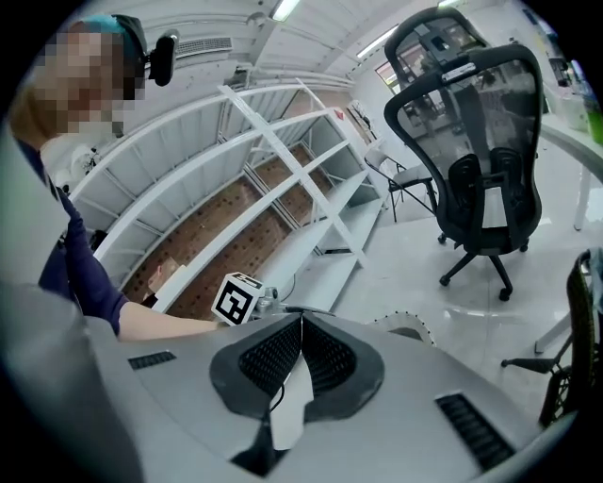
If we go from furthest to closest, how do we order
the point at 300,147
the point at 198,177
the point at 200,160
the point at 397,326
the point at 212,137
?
1. the point at 300,147
2. the point at 212,137
3. the point at 198,177
4. the point at 200,160
5. the point at 397,326

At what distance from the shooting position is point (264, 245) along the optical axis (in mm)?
1442

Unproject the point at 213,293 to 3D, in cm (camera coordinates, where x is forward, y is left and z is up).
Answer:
(112.9, 81.0, -46.7)

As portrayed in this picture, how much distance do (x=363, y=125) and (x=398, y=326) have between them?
393.7 cm

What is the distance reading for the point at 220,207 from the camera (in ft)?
3.992

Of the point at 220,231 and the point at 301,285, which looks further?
the point at 301,285

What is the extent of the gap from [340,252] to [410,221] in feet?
2.653

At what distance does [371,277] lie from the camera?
1.121m

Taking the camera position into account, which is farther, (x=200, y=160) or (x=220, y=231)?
(x=220, y=231)

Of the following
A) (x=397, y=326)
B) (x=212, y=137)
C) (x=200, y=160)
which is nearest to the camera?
(x=397, y=326)

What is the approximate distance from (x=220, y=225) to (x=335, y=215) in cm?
104.3

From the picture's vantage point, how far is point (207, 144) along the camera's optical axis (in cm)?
105.9

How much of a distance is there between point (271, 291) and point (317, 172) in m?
1.973

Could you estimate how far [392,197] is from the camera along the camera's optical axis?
125.0 centimetres

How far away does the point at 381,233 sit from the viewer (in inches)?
57.04

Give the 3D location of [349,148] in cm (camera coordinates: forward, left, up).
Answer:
(151.3, -56.9, 115.0)

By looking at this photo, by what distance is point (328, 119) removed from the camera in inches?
53.22

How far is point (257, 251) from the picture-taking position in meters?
1.397

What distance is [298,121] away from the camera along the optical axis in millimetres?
1018

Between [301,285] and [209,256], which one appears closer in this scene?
[209,256]

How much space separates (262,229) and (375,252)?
1163 millimetres

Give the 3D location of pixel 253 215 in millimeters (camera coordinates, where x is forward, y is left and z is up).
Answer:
(775, 276, 153)

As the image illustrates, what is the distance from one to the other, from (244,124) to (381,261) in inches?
77.22
